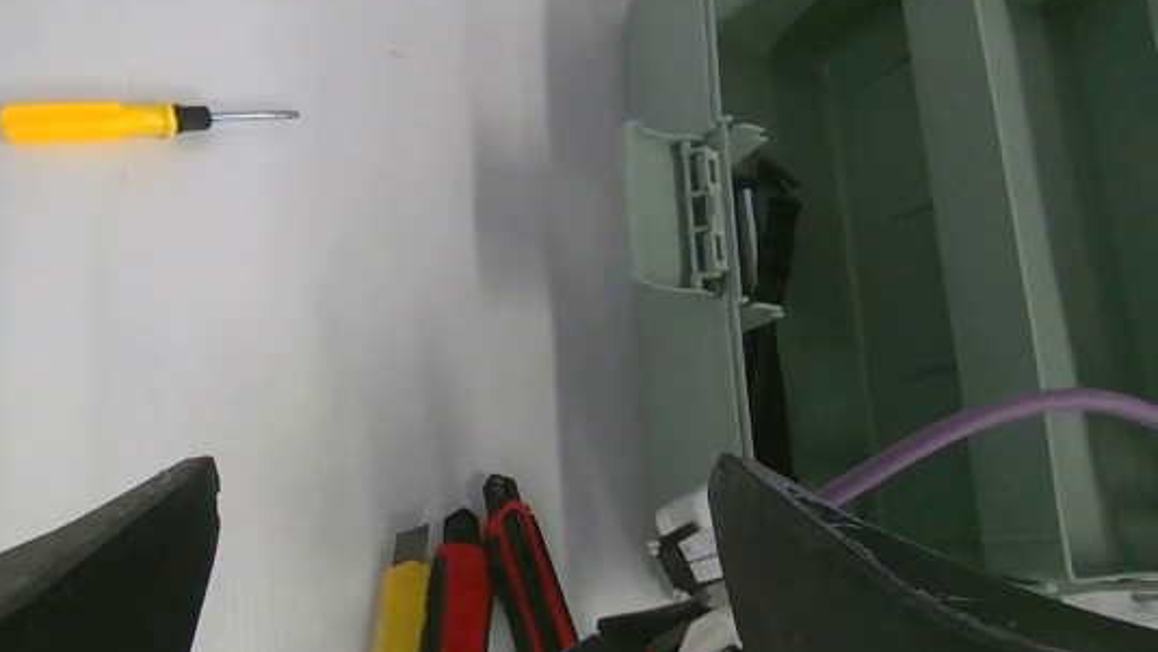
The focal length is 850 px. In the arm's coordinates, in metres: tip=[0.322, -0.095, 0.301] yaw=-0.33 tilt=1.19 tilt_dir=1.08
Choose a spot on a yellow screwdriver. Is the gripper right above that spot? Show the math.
Yellow screwdriver: pixel (120, 122)
Where the gripper would land: (244, 567)
Offset right in the image ≈ -0.078 m
Offset up in the image ≈ 0.213 m
Image right, in the arm's axes = (cos(yaw), sin(yaw)) = (cos(-0.33), sin(-0.33)) = (0.946, -0.324)
Image up, in the arm's axes = (-sin(yaw), cos(yaw)) = (0.324, 0.946)
Move = offset right × image right + offset up × image up = -0.078 × (0.946, -0.324) + 0.213 × (0.324, 0.946) = (-0.005, 0.227) m
New position = tip + move = (0.322, -0.095) + (-0.005, 0.227) = (0.317, 0.132) m
Distance to move = √((-0.005)² + 0.227²) = 0.227 m
Lined up (within 0.02 m)? 0.227 ≥ 0.02, so no
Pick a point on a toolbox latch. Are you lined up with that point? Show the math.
Toolbox latch: pixel (704, 206)
Where the gripper would land: (244, 567)
Offset right in the image ≈ 0.212 m
Offset up in the image ≈ 0.185 m
Image right, in the arm's axes = (cos(yaw), sin(yaw)) = (cos(-0.33), sin(-0.33)) = (0.946, -0.324)
Image up, in the arm's axes = (-sin(yaw), cos(yaw)) = (0.324, 0.946)
Move = offset right × image right + offset up × image up = 0.212 × (0.946, -0.324) + 0.185 × (0.324, 0.946) = (0.260, 0.106) m
New position = tip + move = (0.322, -0.095) + (0.260, 0.106) = (0.582, 0.011) m
Distance to move = √(0.260² + 0.106²) = 0.281 m
Lined up (within 0.02 m)? 0.281 ≥ 0.02, so no
